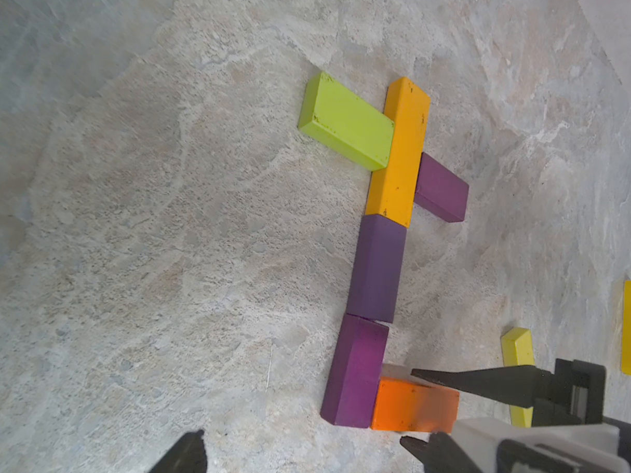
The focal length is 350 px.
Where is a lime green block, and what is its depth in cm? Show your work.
Pixel: (345, 122)
Edges: (304, 97), (391, 146)
Size in pixels = √((391 - 304)² + (146 - 97)²) = 100 px
True size ≈ 6.2 cm
Depth = focal length × true size / size in pixels = 350 × 6.2 / 100 = 21.7 cm
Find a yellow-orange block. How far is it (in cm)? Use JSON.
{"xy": [400, 152], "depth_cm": 22.6}
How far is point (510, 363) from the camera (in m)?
0.319
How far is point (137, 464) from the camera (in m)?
0.148
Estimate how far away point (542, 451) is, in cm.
12.3
